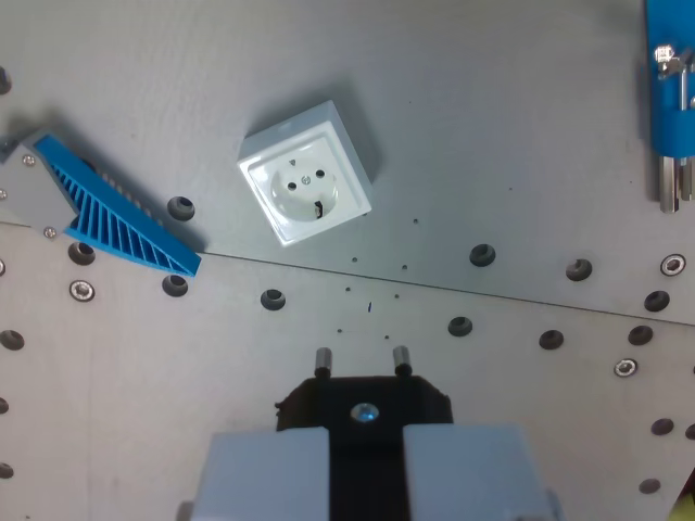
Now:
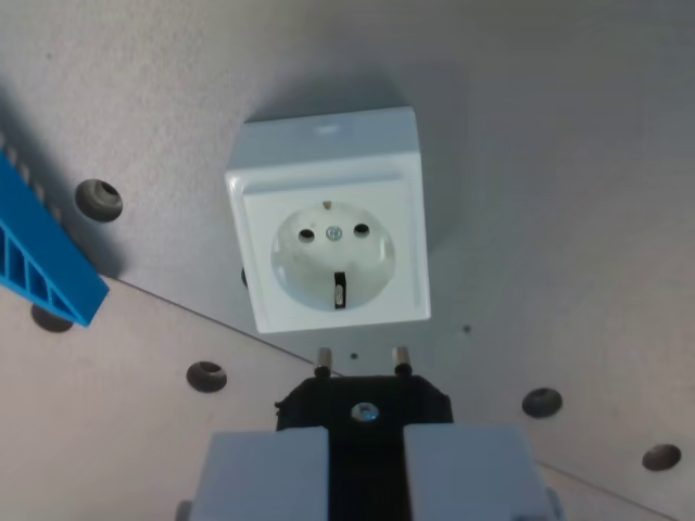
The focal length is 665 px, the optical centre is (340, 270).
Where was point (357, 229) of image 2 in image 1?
[318, 174]
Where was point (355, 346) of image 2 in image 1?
[352, 250]
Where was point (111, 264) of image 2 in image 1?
[198, 244]
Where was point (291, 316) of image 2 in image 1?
[296, 231]
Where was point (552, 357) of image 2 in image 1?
[474, 223]
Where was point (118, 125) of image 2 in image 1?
[179, 162]
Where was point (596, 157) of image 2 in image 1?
[445, 93]
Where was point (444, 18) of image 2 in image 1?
[329, 47]
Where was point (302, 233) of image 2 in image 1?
[289, 185]
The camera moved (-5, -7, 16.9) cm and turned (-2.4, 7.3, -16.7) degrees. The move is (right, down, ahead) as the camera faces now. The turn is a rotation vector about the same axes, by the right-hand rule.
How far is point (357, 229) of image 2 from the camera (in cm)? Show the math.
Same point in image 1: (318, 174)
Lens distortion: small
Without the rotation = (318, 174) rotated by (2.4, -7.3, 16.7) degrees = (266, 130)
Shift in y = 130 − 229 = -99 px
Pixels from centre = 130 − 270 = -140 px
Depth = (focal length × move down − pixels from centre × move ahead) / shift = (665 × (-7) − (-140) × 16.9) / (-99) = (-4655 − (-2366)) / (-99) = -2289 / (-99) = 23.1 cm
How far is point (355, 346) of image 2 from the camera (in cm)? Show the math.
Same point in image 1: (352, 250)
Lens distortion: small
Without the rotation = (352, 250) rotated by (2.4, -7.3, 16.7) degrees = (277, 214)
Shift in y = 214 − 346 = -132 px
Pixels from centre = 214 − 270 = -56 px
Depth = (focal length × move down − pixels from centre × move ahead) / shift = (665 × (-7) − (-56) × 16.9) / (-132) = (-4655 − (-946.4)) / (-132) = -3708.6 / (-132) = 28.1 cm
